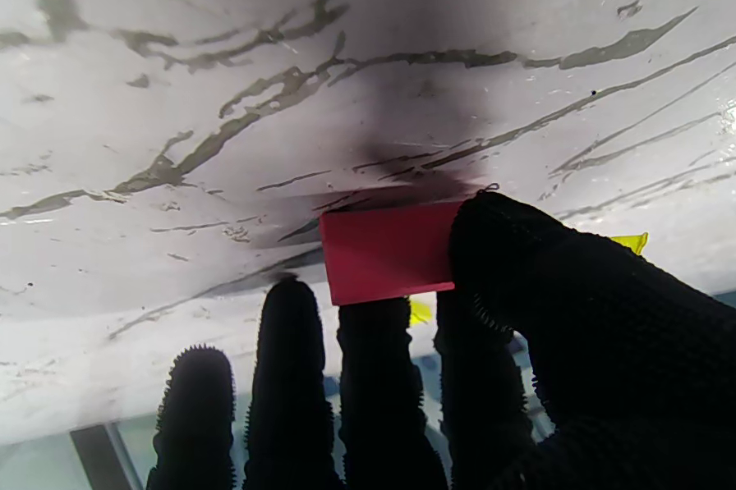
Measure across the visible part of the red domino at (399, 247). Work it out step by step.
Real size ≈ 2.1 cm
Endpoints: (394, 207), (405, 296)
Size in pixels = √((405 - 394)² + (296 - 207)²) = 90 px
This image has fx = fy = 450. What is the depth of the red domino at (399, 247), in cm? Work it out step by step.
Distance = focal length · real size / size in pixels = 450 · 2.1 / 90 = 10.5 cm
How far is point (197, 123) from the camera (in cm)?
6.4
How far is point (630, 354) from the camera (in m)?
0.061
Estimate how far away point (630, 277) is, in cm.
6.9
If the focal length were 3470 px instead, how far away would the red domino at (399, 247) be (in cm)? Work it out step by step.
Distance = focal length · real size / size in pixels = 3470 · 2.1 / 90 = 81.0 cm
